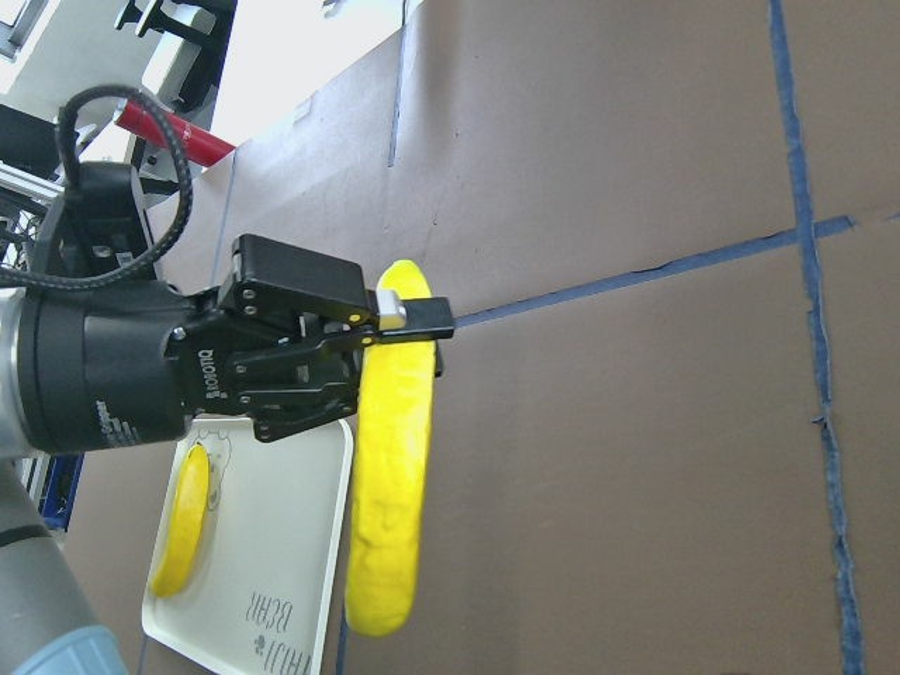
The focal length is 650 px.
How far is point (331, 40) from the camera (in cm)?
109.5
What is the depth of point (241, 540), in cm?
71.6
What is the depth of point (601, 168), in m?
0.505
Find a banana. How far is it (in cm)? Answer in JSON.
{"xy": [191, 491], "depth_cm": 76.9}
